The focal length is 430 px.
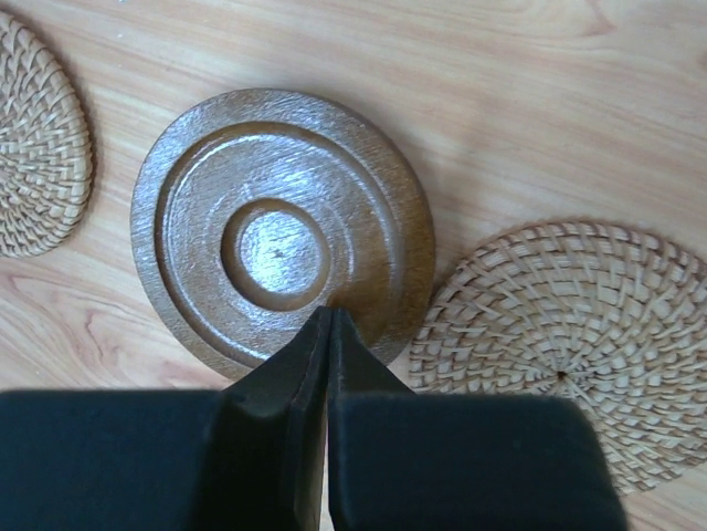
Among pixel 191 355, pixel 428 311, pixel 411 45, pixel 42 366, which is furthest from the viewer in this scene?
pixel 42 366

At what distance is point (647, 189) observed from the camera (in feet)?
0.411

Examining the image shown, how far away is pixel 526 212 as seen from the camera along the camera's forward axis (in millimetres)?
133

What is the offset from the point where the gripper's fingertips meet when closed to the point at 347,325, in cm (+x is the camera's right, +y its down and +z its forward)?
(0.6, -0.1, -2.4)

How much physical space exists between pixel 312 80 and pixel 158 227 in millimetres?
74

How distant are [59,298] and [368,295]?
143mm

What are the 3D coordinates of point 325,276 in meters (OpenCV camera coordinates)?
(-0.008, 0.005, 0.146)

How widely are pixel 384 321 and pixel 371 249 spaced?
0.026m

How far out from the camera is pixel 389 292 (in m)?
0.142

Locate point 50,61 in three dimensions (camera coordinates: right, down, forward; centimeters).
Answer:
(-10.7, -7.1, 15.1)

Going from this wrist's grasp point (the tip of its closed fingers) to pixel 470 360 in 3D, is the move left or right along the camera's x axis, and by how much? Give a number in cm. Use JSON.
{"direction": "right", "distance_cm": 4.8}

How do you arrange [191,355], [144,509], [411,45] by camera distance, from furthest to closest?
[191,355] > [411,45] > [144,509]

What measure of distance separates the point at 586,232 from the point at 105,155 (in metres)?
0.170

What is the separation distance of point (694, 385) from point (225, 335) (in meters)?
0.162

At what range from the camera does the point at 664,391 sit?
0.466 feet

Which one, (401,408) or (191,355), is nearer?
(401,408)

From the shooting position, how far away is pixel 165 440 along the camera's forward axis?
0.031m

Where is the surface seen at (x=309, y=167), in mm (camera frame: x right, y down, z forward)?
(-13, -29, 134)

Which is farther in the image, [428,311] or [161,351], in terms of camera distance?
[161,351]

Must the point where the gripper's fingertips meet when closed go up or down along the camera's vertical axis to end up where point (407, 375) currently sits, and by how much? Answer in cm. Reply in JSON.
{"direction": "down", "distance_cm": 2.2}

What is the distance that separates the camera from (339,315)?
0.134m

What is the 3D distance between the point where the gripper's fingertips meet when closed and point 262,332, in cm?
2.8

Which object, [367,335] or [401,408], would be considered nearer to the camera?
[401,408]

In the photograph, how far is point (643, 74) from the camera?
0.117 metres

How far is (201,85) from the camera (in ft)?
0.475

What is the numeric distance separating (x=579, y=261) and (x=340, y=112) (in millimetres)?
86

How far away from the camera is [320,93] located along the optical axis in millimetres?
137
